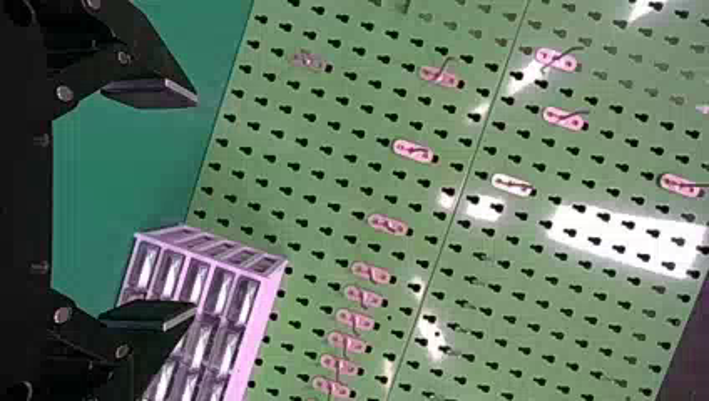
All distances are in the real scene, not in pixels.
From the point at (286, 106) to the point at (644, 254) it is 76 cm.
From the point at (278, 59) to the point at (183, 365) it is 56 cm.
From the point at (532, 25) to the point at (561, 385) it is 71 cm.
From the lens, the point at (278, 59) is about 69 cm away.
Between the point at (183, 365) and the point at (644, 254), the one that lies farther from the camera is the point at (644, 254).
In this image, the depth of the point at (260, 57) is roughly 70 cm.
